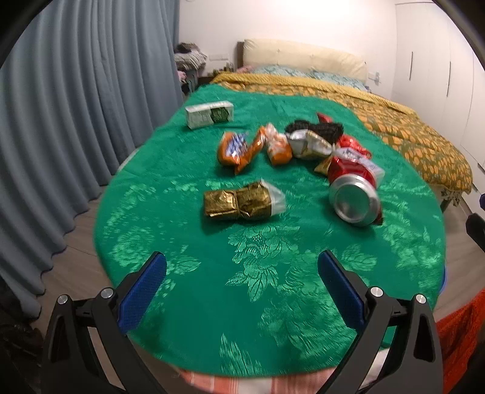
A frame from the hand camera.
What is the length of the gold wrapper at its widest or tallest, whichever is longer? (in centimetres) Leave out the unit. 9.0
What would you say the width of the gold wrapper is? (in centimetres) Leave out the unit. 3.8
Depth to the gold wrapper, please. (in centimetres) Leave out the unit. 20.7
